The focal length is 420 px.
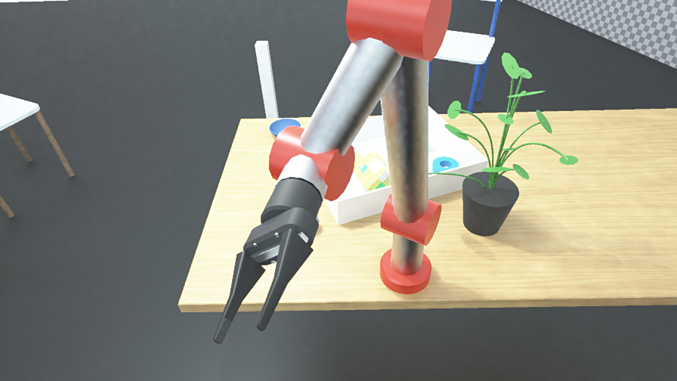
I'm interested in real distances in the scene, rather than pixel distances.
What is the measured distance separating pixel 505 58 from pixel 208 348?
4.811ft

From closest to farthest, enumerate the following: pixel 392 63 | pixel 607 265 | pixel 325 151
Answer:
1. pixel 392 63
2. pixel 325 151
3. pixel 607 265

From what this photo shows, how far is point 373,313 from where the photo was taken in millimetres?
1748

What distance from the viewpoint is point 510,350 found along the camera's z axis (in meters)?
1.608

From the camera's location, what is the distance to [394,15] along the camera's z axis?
0.417m

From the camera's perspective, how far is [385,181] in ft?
3.322

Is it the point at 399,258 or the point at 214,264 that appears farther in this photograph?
the point at 214,264

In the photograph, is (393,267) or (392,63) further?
(393,267)

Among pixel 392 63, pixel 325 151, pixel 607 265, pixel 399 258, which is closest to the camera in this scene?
pixel 392 63

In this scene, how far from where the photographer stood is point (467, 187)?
0.929 meters

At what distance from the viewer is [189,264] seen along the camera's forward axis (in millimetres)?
1973

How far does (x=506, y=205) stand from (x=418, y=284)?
250 millimetres

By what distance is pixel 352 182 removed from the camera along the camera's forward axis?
1.116 meters

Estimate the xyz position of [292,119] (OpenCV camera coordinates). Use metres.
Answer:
(-0.142, -0.219, 1.319)

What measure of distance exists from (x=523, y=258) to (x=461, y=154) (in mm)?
350

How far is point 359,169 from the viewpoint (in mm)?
1054

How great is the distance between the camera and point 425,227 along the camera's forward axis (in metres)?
0.727

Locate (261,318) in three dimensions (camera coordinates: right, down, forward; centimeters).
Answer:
(-6.5, 10.8, 35.8)

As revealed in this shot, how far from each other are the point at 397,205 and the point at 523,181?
0.553 m

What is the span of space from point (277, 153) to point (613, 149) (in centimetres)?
107.8

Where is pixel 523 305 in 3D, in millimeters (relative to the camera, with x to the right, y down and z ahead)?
(369, 228, 846)

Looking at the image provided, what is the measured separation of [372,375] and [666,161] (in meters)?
1.145
